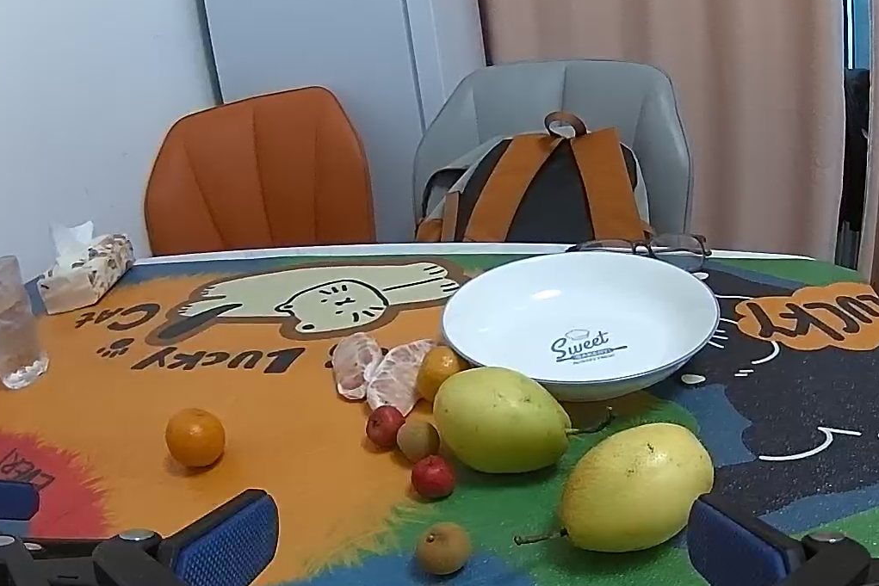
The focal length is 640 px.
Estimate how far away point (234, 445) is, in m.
0.434
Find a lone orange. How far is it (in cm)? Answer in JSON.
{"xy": [194, 437], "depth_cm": 39.7}
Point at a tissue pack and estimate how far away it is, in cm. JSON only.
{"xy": [87, 272], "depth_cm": 70.3}
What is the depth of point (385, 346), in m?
0.534
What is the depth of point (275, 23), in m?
1.210
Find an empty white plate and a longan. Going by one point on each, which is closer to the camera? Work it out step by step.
Empty white plate: at (582, 323), depth ~ 51.7 cm
Longan: at (442, 547), depth ~ 30.7 cm
Comparison: 30.7 < 51.7
Closer: longan
